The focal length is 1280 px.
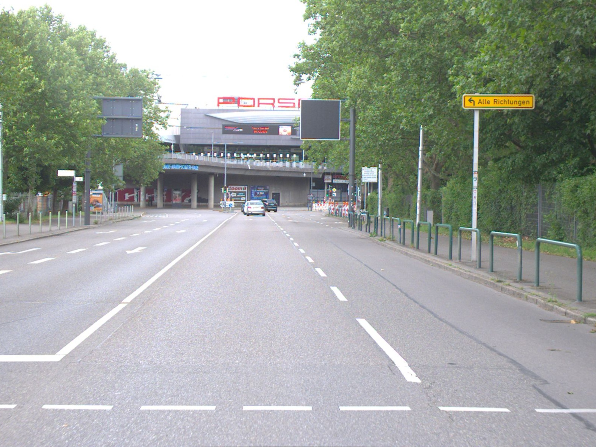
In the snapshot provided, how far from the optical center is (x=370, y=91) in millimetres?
74718

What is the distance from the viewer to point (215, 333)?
14.5 meters

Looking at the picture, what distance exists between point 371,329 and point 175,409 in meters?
6.37

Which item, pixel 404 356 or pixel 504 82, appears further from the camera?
pixel 504 82

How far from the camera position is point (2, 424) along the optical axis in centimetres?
861

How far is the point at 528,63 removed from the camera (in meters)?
33.3

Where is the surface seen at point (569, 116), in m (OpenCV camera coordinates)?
(9.22, -3.63, 43.44)

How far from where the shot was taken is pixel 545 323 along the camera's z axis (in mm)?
17180

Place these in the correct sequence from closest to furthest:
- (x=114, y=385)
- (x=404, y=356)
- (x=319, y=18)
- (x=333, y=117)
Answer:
(x=114, y=385) → (x=404, y=356) → (x=319, y=18) → (x=333, y=117)

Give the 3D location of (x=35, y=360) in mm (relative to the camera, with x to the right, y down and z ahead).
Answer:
(-2475, 1277, 12003)

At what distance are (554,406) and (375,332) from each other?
5.37 meters

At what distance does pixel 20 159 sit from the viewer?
71.2 m

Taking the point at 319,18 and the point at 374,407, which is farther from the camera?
the point at 319,18

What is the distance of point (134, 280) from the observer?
23531 mm

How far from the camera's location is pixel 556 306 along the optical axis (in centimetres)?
1956

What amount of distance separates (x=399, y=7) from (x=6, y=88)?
60.1ft

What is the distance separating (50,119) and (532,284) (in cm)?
5635

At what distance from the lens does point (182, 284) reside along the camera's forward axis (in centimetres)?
2256

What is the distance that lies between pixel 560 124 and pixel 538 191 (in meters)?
2.67

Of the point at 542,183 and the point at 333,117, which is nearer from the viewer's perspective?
the point at 542,183

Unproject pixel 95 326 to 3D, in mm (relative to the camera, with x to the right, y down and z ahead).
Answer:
(-2421, 1221, 15231)

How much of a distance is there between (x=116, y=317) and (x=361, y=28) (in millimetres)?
33284

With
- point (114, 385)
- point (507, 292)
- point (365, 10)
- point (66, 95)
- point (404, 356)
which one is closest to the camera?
point (114, 385)
